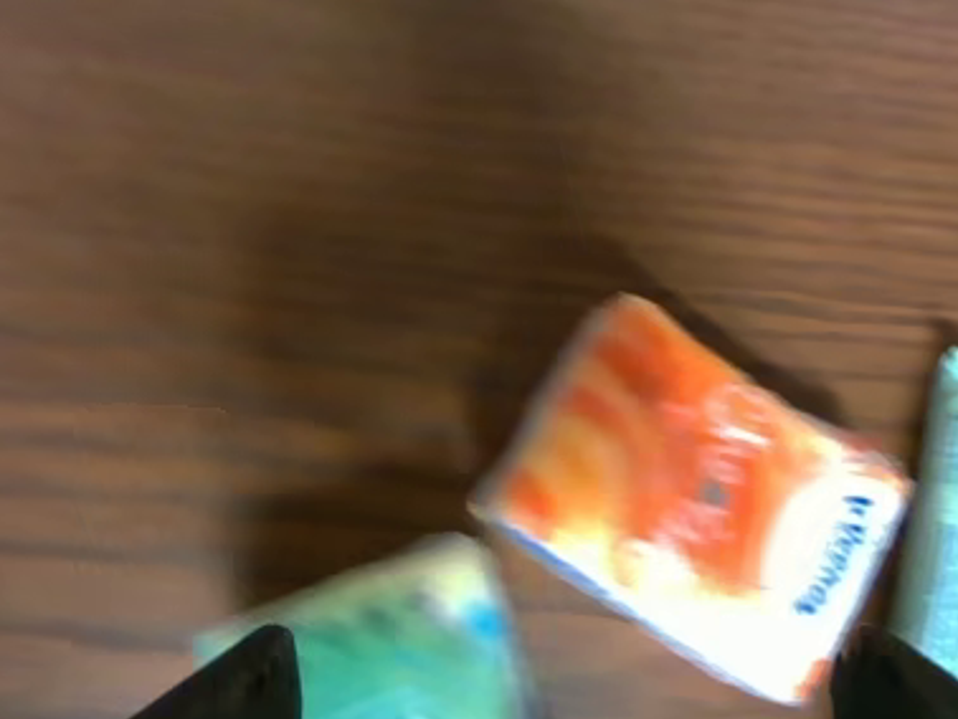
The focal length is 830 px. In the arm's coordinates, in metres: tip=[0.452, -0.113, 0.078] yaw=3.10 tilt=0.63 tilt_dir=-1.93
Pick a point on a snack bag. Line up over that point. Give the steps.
Snack bag: pixel (705, 507)
Going straight down, the gripper lands at: (468, 588)
Error right in the image ≈ 0.044 m
Error up in the image ≈ 0.019 m
Image right, in the arm's axes = (cos(yaw), sin(yaw)) = (cos(3.10), sin(3.10)) = (-0.999, 0.042)
Image up, in the arm's axes = (-sin(yaw), cos(yaw)) = (-0.042, -0.999)
Move = error right × image right + error up × image up = 0.044 × (-0.999, 0.042) + 0.019 × (-0.042, -0.999) = (-0.045, -0.017) m
Target = tip + move = (0.452, -0.113) + (-0.045, -0.017) = (0.407, -0.130) m
Length of the move = √((-0.045)² + (-0.017)²) = 0.048 m
Lined up before moving (within 0.02 m)? 0.048 ≥ 0.02, so no
